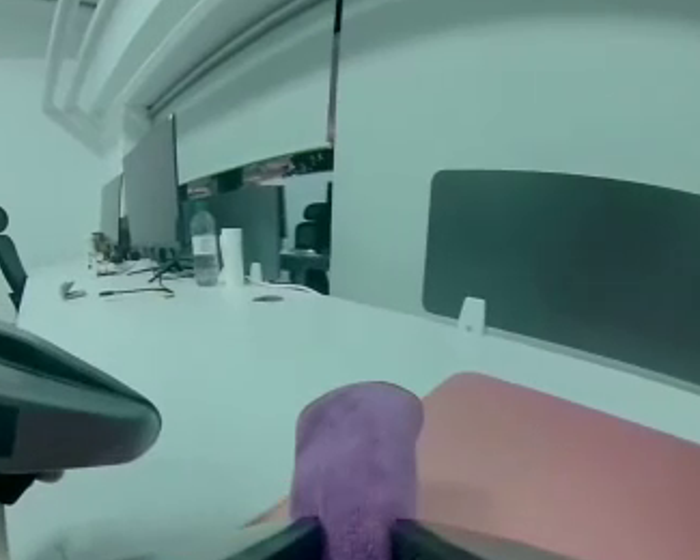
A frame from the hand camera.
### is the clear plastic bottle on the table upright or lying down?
the clear plastic bottle is standing upright.

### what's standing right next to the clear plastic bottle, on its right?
a white cylinder is standing just to the right of the bottle.

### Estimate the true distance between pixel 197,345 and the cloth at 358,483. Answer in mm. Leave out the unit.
378

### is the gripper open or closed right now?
it looks closed around the purple thing at the bottom of the view.

